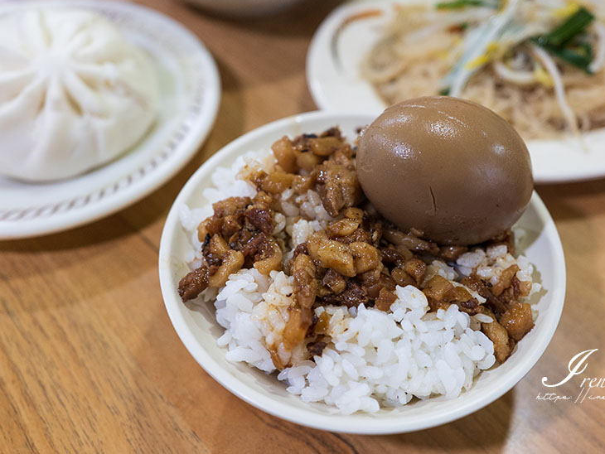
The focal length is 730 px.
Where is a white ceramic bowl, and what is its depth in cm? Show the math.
Position in the image: (275, 390)
Edges: (159, 268), (544, 347)
Span in pixels = sqrt((544 - 159)^2 + (347 - 268)^2) = 393 px
True span ≈ 11.3 cm
Distance = focal length * true span / span in pixels = 730 * 11.3 / 393 = 21.0 cm
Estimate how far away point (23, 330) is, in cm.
25.4
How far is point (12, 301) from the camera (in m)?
0.26
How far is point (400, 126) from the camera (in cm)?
22.1
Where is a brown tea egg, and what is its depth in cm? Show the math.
Position in the image: (445, 170)
Edges: (360, 143), (529, 195)
Span in pixels = sqrt((529 - 360)^2 + (195 - 143)^2) = 177 px
True span ≈ 5.3 cm
Distance = focal length * true span / span in pixels = 730 * 5.3 / 177 = 21.9 cm
